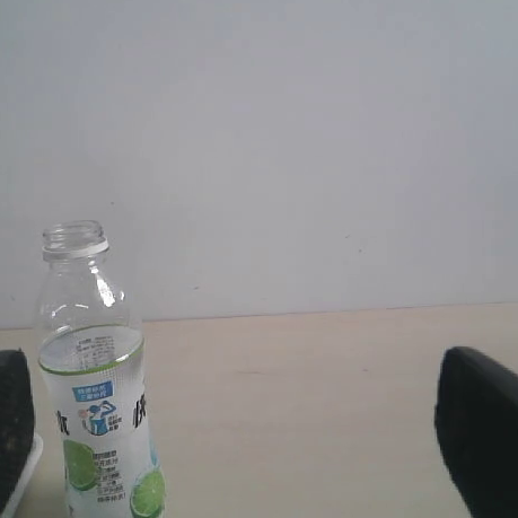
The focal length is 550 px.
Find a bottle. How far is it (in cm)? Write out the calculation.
Location: (88, 324)
Opposite edges: (46, 384), (142, 370)
Size in the image = √((142 - 46)² + (384 - 370)²) = 97 px
Real size ≈ 6.0 cm
Distance = focal length × real size / size in the image = 550 × 6.0 / 97 = 34.0 cm
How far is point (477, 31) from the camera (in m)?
0.59
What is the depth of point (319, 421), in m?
0.49
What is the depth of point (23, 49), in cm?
61.2
